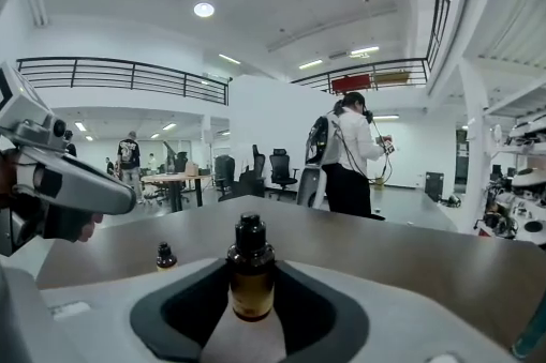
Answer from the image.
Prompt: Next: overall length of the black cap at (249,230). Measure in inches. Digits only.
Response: 1.0

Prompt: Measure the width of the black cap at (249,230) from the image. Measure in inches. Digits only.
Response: 0.7

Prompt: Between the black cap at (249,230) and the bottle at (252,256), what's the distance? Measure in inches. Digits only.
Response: 0.7

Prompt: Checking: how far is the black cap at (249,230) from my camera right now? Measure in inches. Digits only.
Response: 3.7

